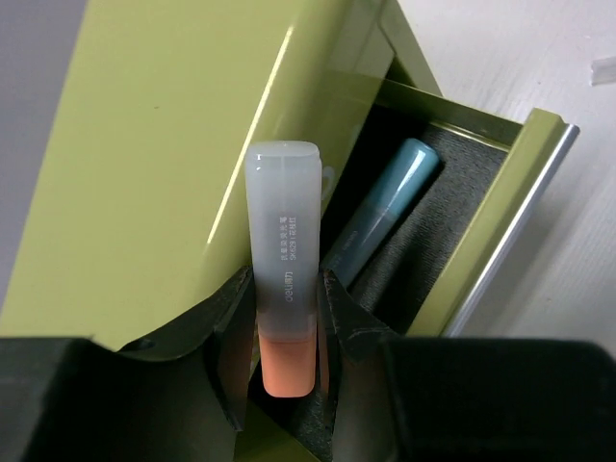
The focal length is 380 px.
Would the surface at (209, 162) be farther from the viewpoint than the surface at (293, 233)? Format: JSON
=> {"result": true}
Would the surface at (357, 78) be farther from the viewpoint than the surface at (449, 239)? Format: JSON
=> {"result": false}
Would the surface at (227, 418) be farther from the viewpoint than the surface at (358, 269)? Format: JSON
=> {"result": false}
At what distance from the camera does the surface at (397, 83) appear in mm? Format: JSON
=> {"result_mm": 192}
Quick check: how far is the surface at (357, 78) from the surface at (397, 83) in mm? Format: JSON
=> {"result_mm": 44}
